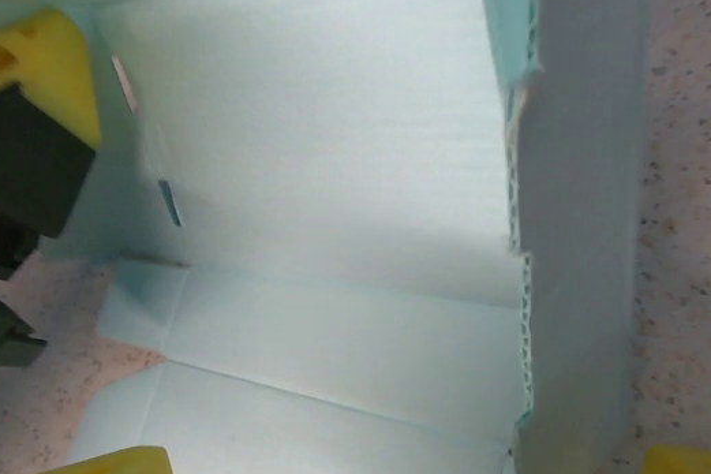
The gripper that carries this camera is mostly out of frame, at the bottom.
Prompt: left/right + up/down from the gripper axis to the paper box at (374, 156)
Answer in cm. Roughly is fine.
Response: 1 cm to the left, then 4 cm up.

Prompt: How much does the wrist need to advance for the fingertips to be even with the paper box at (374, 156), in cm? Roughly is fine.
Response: Around 8 cm.

